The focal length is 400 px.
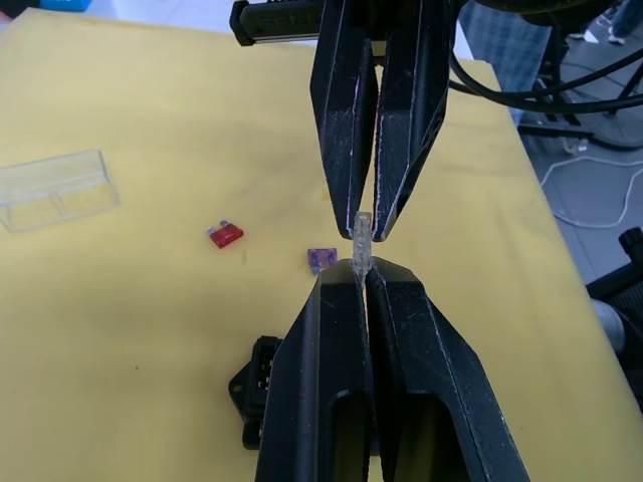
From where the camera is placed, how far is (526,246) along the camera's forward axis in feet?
0.87

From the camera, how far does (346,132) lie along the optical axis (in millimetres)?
92

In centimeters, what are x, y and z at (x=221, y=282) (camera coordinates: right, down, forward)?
(-5.8, 2.5, 22.8)

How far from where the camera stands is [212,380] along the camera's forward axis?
0.19 metres

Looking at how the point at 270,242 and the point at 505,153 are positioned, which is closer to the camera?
the point at 270,242

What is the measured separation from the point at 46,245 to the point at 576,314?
317mm

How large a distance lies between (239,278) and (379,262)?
0.524 feet

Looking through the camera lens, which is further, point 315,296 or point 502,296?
point 502,296

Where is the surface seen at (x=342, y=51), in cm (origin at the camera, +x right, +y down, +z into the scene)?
(0.5, -4.6, 9.8)

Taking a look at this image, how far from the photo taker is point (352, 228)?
89 mm

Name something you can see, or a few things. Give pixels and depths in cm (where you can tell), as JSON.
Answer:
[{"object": "clear cover", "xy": [56, 190]}, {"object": "red fuse", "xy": [226, 236], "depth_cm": 24.5}]

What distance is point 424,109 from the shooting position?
0.09m

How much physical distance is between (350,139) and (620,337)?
1.318 feet

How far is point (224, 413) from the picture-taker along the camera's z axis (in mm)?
182

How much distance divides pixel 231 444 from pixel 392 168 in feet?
0.48

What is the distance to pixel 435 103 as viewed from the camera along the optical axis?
9.0 centimetres

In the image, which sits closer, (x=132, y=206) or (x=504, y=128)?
(x=132, y=206)

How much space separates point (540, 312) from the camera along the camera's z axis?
0.23 meters
